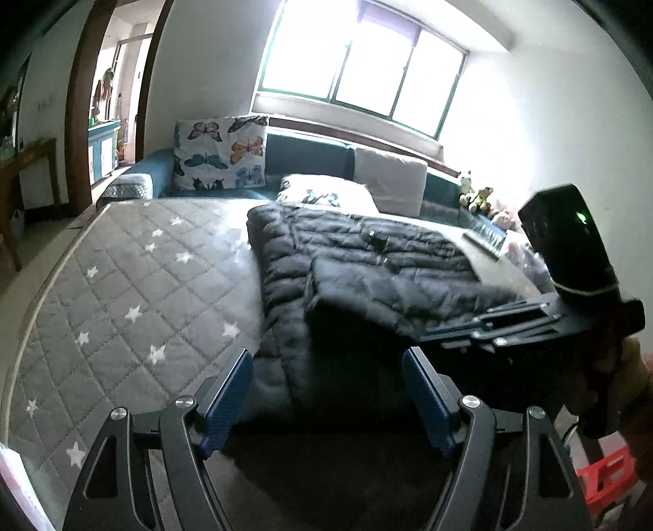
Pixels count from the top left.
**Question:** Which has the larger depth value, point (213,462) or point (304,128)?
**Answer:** point (304,128)

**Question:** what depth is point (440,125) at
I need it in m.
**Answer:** 2.50

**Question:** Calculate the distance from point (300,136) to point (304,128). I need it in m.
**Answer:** 0.25

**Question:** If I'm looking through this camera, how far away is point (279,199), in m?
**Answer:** 1.47

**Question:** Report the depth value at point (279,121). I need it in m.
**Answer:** 1.75

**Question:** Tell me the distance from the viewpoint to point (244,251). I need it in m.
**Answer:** 0.41

